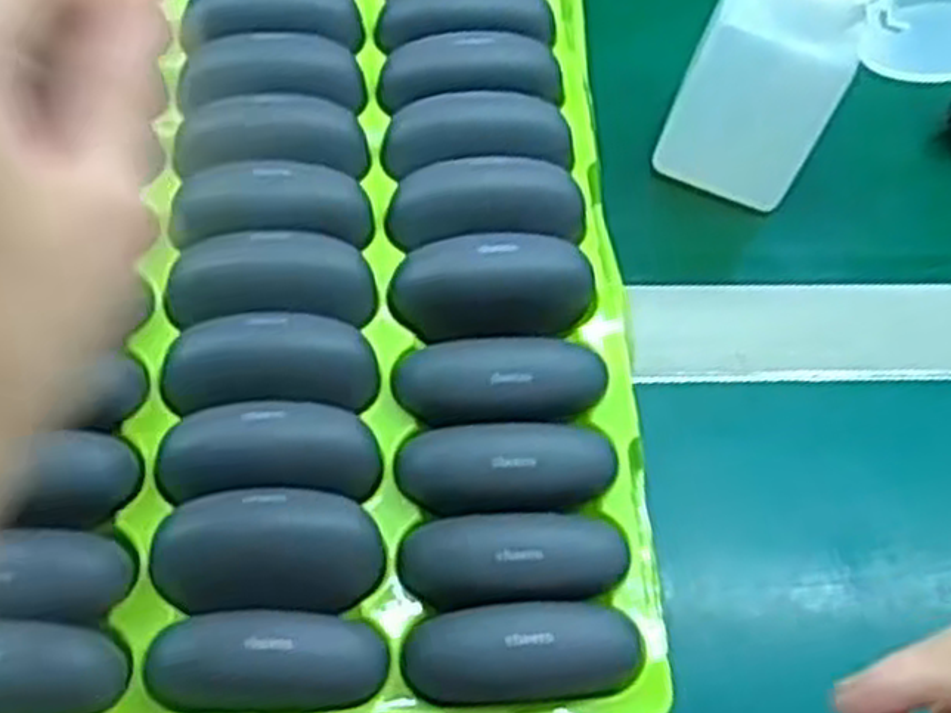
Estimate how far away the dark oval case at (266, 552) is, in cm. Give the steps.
Edge pixels: (150, 555), (384, 555)
Real size ≈ 7.1 cm
Size in the image = 384 − 150 = 234 px
Focal length ≈ 1090 px
Distance from the camera = focal length × real size / size in the image = 1090 × 7.1 / 234 = 33.1 cm
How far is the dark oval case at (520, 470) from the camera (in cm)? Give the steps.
Edge pixels: (394, 474), (617, 466)
Real size ≈ 6.9 cm
Size in the image = √((617 − 394)² + (474 − 466)²) = 223 px
Distance from the camera = focal length × real size / size in the image = 1090 × 6.9 / 223 = 33.7 cm
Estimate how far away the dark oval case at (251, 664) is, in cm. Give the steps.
Edge pixels: (144, 662), (388, 662)
Real size ≈ 6.9 cm
Size in the image = 388 − 144 = 244 px
Distance from the camera = focal length × real size / size in the image = 1090 × 6.9 / 244 = 30.8 cm
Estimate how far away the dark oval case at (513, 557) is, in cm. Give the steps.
Edge pixels: (397, 570), (629, 551)
Real size ≈ 7.0 cm
Size in the image = √((629 − 397)² + (570 − 551)²) = 233 px
Distance from the camera = focal length × real size / size in the image = 1090 × 7.0 / 233 = 32.7 cm
